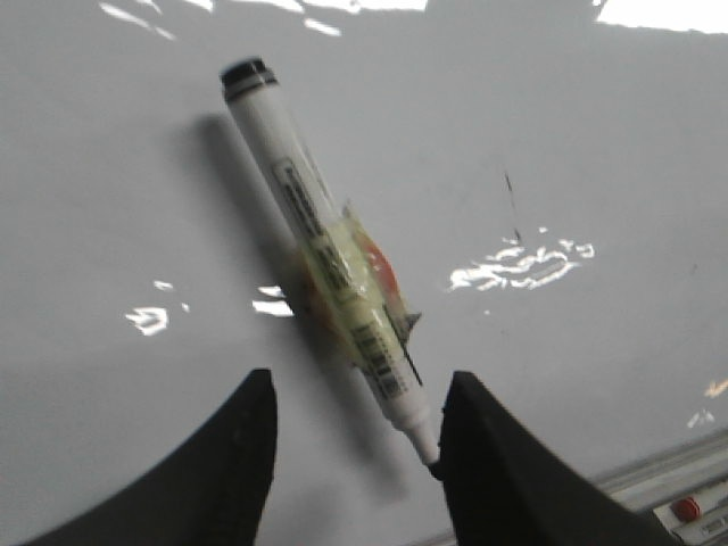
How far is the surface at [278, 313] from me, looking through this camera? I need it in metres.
Somewhere near 0.172 m.
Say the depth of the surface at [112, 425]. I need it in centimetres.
It's roughly 15.3 cm from the lens.
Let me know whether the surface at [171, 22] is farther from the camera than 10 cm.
yes
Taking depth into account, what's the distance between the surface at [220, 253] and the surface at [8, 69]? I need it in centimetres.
It's about 7.1 cm.
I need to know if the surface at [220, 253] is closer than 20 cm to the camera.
yes
